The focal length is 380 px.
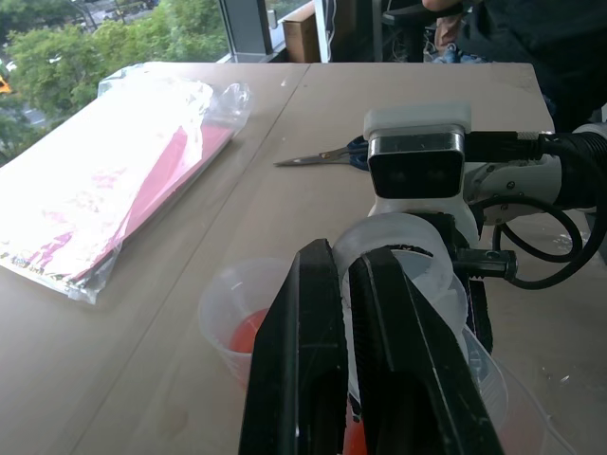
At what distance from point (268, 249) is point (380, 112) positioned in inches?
9.30

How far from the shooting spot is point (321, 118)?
549 mm

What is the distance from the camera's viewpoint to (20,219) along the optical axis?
418 millimetres

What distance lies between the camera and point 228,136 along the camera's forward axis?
520 millimetres

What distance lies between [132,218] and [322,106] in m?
0.32

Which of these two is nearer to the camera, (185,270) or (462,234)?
(462,234)

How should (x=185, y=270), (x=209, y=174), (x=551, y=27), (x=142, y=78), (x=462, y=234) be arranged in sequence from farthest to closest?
(x=551, y=27), (x=142, y=78), (x=209, y=174), (x=185, y=270), (x=462, y=234)

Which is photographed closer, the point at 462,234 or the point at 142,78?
the point at 462,234

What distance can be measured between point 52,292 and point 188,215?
5.98 inches

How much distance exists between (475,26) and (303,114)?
2.159 feet

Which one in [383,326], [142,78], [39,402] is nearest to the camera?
[383,326]

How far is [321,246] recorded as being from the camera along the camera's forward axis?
0.09 meters

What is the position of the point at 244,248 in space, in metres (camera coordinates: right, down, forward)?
(-0.062, 0.020, 0.386)

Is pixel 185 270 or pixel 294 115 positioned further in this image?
pixel 294 115

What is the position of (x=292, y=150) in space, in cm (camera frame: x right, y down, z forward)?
(-1.7, -10.5, 49.9)

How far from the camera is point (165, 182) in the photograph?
449mm

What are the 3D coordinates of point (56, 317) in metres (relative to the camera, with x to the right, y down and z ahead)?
(-0.230, 0.081, 0.343)

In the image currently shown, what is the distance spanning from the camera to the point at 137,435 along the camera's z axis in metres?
0.27

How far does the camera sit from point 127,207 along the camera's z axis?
415 millimetres

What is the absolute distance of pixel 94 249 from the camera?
0.38 metres

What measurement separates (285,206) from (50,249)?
24.8 cm

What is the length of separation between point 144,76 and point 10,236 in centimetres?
37.0

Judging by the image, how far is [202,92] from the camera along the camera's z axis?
0.55 meters
